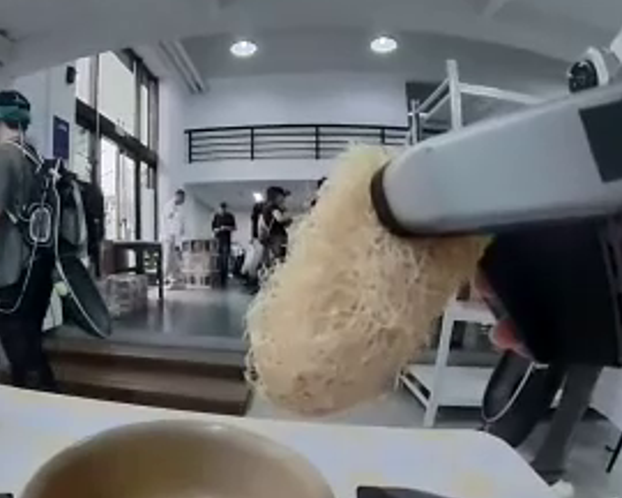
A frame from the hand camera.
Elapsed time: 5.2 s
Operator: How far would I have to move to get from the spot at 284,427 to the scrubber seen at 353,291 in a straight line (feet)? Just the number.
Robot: 0.6
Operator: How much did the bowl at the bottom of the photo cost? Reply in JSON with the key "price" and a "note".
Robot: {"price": null, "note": "The photo can't show what the bowl cost, so I can't tell."}
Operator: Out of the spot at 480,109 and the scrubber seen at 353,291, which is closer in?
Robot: scrubber seen at 353,291
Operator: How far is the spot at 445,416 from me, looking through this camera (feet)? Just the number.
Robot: 6.9
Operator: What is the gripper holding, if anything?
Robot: It is holding a tan, wiry scrubber.
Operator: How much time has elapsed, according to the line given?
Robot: The elapsed time is 5.2 s.
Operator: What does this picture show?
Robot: A gripper holds a tan, fibrous scrubber above a white surface with a round tan bowl on it, in a large room with people in the background.
